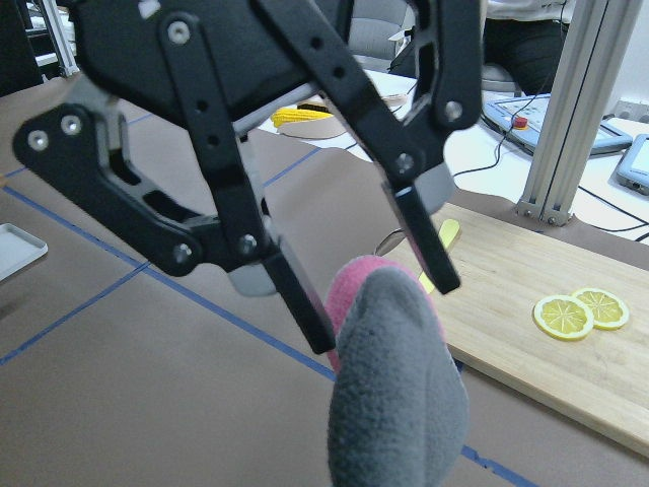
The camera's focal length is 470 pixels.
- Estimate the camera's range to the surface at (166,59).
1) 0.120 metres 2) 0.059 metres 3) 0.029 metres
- 1) 0.120 metres
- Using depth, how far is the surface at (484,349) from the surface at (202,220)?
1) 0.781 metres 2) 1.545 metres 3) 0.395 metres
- 3) 0.395 metres
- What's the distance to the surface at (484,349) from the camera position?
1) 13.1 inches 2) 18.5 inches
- 2) 18.5 inches
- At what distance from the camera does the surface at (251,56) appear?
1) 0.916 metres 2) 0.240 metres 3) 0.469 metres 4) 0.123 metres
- 4) 0.123 metres
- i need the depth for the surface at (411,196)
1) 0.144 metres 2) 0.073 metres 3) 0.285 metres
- 1) 0.144 metres
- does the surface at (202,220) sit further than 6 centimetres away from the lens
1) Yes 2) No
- 1) Yes
